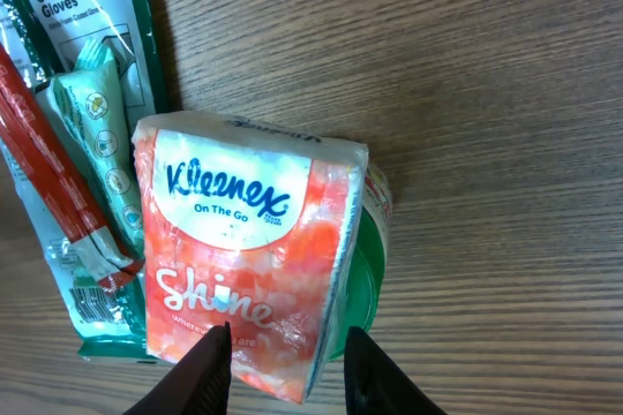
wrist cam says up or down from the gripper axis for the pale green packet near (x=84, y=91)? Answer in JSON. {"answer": "up"}
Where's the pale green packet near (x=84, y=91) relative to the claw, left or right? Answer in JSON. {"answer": "left"}
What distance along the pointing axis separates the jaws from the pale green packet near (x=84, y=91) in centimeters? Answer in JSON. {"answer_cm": 11.3}
